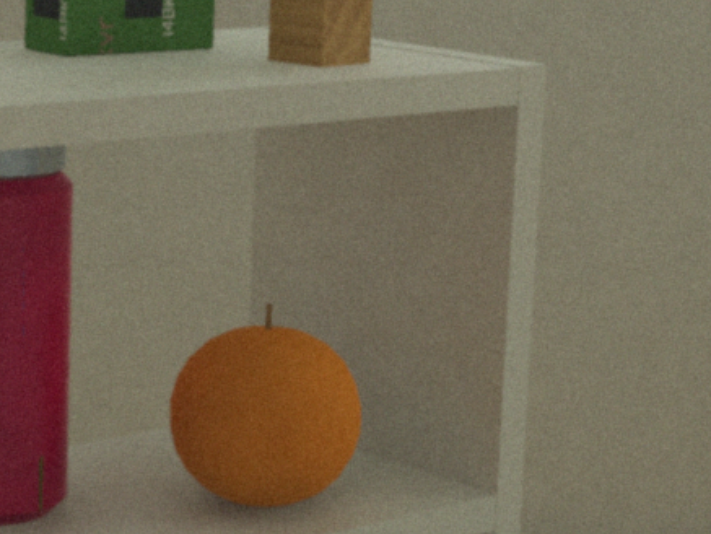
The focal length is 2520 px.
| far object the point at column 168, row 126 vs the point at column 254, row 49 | point at column 254, row 49 |
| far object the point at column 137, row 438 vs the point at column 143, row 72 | point at column 137, row 438 |
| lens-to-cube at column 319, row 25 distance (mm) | 975 |
